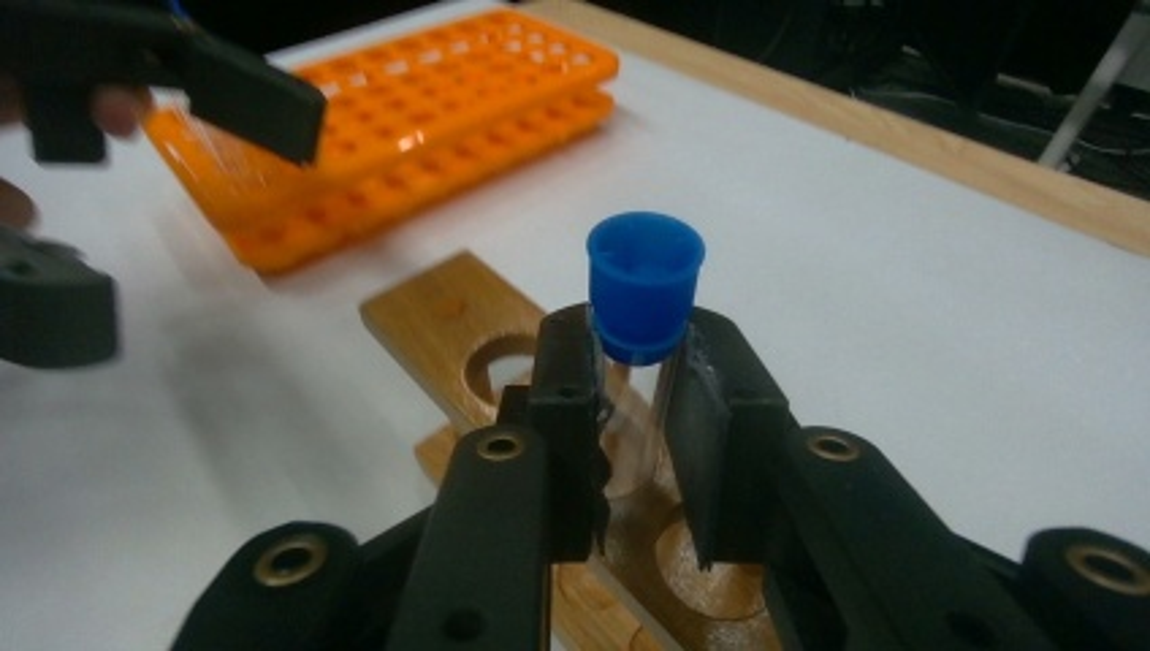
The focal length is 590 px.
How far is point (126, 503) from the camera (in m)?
0.21
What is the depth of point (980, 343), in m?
0.25
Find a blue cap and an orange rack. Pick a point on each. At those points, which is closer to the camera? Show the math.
Blue cap: at (644, 248), depth ≈ 7.1 cm
Orange rack: at (467, 96), depth ≈ 32.2 cm
Depths: 7.1 < 32.2
Answer: blue cap
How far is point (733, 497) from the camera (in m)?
0.07
